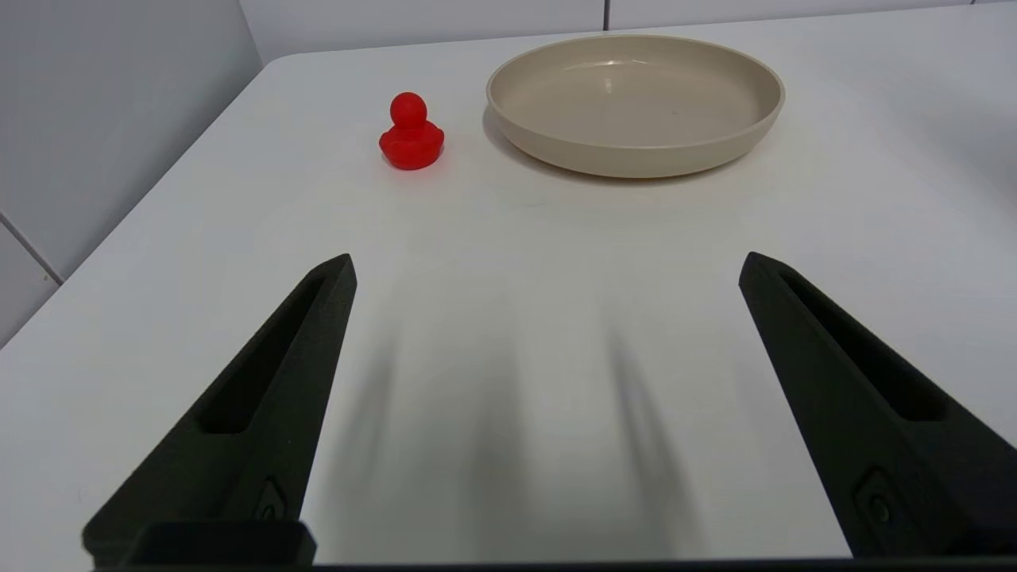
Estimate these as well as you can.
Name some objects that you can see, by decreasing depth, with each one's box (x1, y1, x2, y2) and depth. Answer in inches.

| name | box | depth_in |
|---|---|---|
| beige round plate | [487, 35, 784, 178] | 16.3 |
| red rubber duck | [379, 92, 444, 170] | 13.8 |

